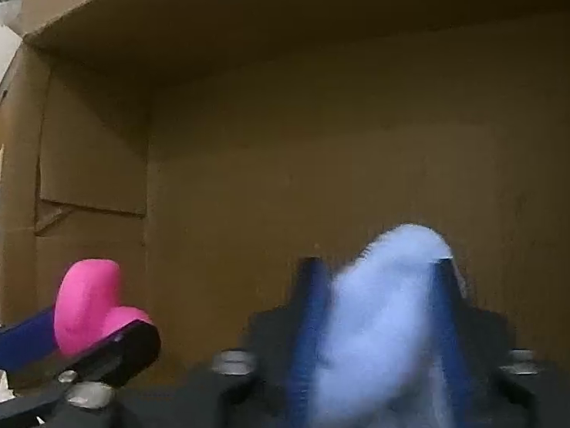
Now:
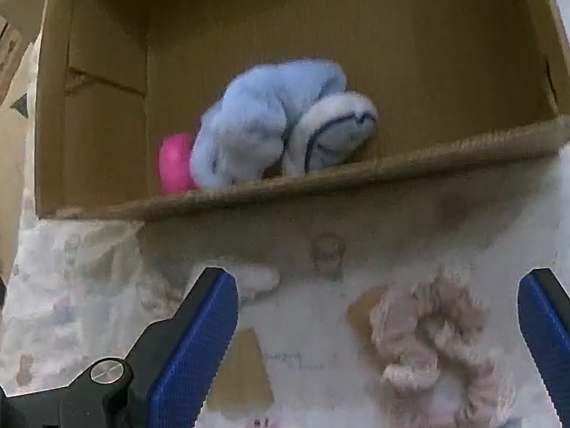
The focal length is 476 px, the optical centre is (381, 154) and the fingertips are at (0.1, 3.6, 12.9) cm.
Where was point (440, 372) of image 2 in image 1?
out of view
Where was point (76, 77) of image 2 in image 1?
[50, 211]
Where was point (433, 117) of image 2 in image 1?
[536, 347]
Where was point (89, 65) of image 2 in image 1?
[66, 193]
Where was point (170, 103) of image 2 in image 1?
[175, 235]
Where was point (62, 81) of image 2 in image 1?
[32, 215]
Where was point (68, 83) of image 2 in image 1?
[39, 220]
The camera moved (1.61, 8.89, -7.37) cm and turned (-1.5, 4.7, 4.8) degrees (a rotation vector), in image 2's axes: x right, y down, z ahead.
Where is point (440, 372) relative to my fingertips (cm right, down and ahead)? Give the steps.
Match in image 1: out of view, so can't triangulate
Depth by eye ≈ 18.9 cm
Right of the camera ≈ 2.6 cm
Down from the camera ≈ 9.4 cm
Offset = (right, down, depth) - fingertips = (2.6, 9.4, 18.9) - (0.1, 3.6, 12.9) = (2.5, 5.8, 6.0) cm
Would the fingertips close on that exact spot? no
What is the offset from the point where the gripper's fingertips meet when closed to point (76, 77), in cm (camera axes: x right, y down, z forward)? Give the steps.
Match in image 1: (50, 211)
Lens distortion: too large to triangulate
Depth by eye ≈ 26.1 cm
Right of the camera ≈ -19.9 cm
Down from the camera ≈ -5.0 cm
Offset = (right, down, depth) - fingertips = (-19.9, -5.0, 26.1) - (0.1, 3.6, 12.9) = (-20.0, -8.6, 13.2) cm
Would the fingertips close on that exact spot? no
